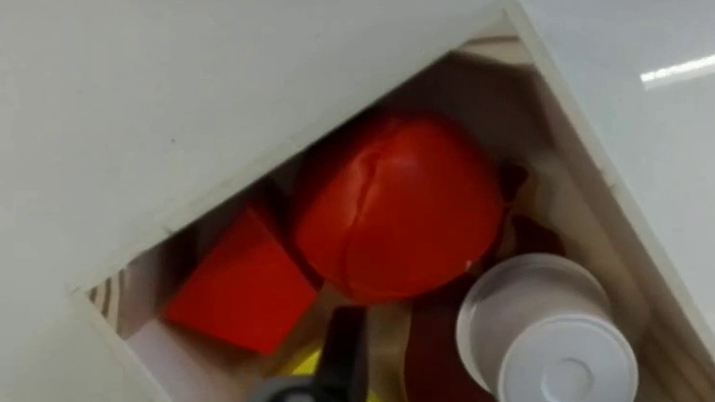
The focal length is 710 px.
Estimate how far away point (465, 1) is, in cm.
22.0
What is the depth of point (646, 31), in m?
0.222
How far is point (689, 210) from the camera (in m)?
0.235
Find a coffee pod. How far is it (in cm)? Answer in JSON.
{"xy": [565, 380], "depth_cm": 18.2}
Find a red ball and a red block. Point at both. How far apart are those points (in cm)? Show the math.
Red ball: at (401, 211), depth ≈ 18.2 cm
Red block: at (243, 284), depth ≈ 19.2 cm
Difference across the image ≈ 4.7 cm
Depth difference = 19.2 − 18.2 = 1.0 cm
Distance = √(difference across the image² + depth difference²) = √(4.7² + 1.0²) = 4.8 cm
